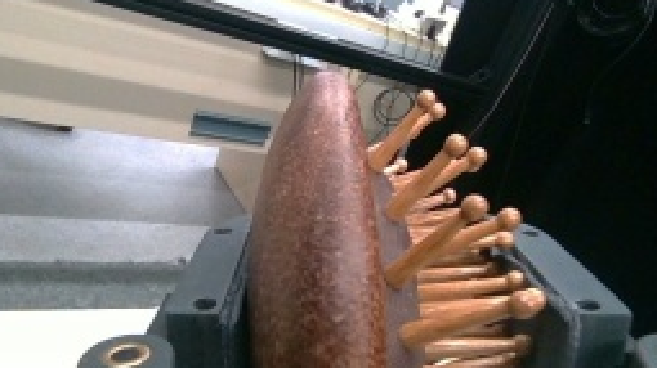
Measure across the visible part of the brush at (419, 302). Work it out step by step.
Real size: about 4.3 cm
Opposite edges: (249, 315), (542, 294)
Size in pixels = sqrt((542 - 249)^2 + (315 - 294)^2) = 294 px
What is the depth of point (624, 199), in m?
1.231
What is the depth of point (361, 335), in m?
0.069
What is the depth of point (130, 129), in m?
1.328
